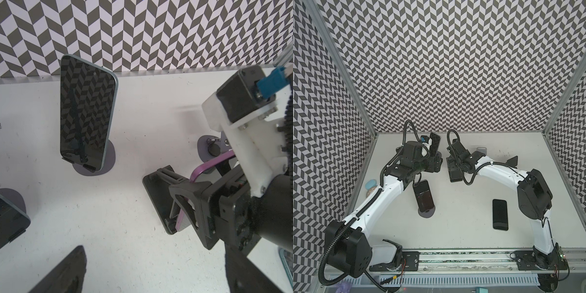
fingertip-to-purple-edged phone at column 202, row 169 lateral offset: 0.056 m right
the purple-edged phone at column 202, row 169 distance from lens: 0.179 m
